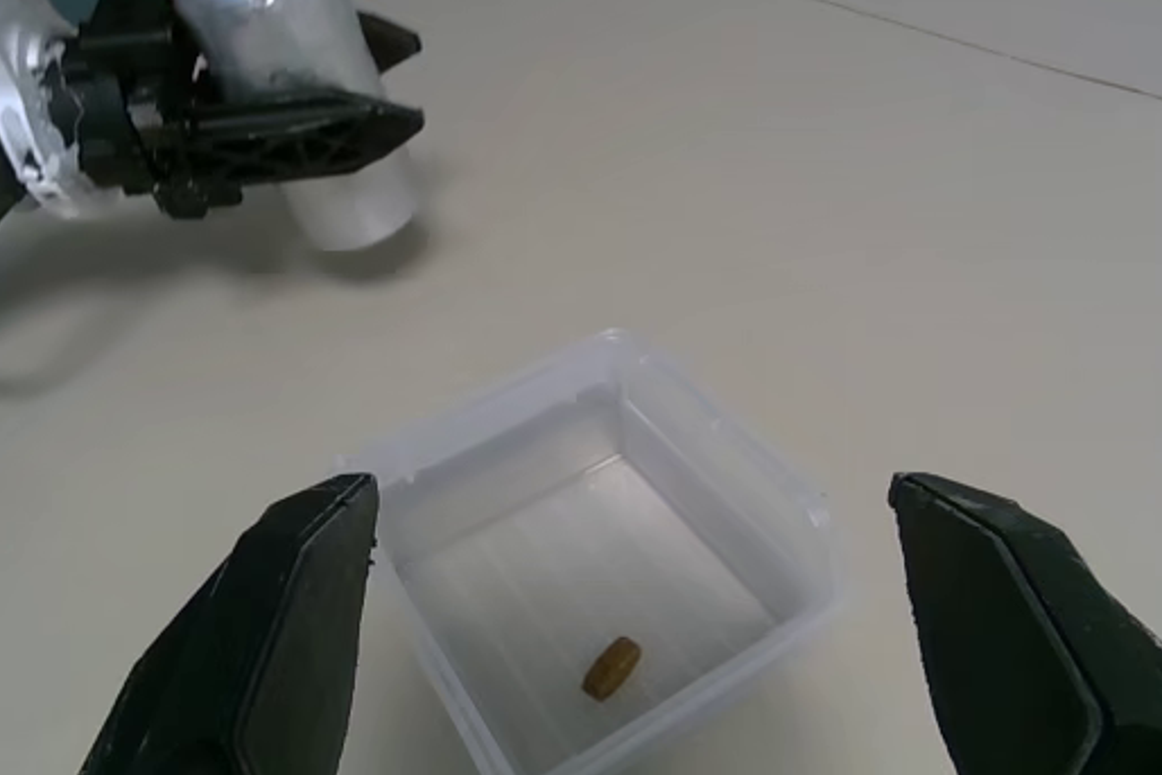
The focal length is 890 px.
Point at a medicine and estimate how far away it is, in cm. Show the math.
Position in the image: (609, 669)
Endpoints: (589, 695), (634, 642)
Apparent size = sqrt((634 - 589)^2 + (695 - 642)^2) = 70 px
Actual size ≈ 1.9 cm
Distance = focal length * actual size / apparent size = 890 * 1.9 / 70 = 24.2 cm
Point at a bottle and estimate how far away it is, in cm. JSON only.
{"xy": [290, 66], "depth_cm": 29.2}
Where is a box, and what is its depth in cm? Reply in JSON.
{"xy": [609, 568], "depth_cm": 26.9}
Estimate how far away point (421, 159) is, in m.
0.468
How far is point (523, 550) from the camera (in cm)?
27.7
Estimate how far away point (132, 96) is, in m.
0.286
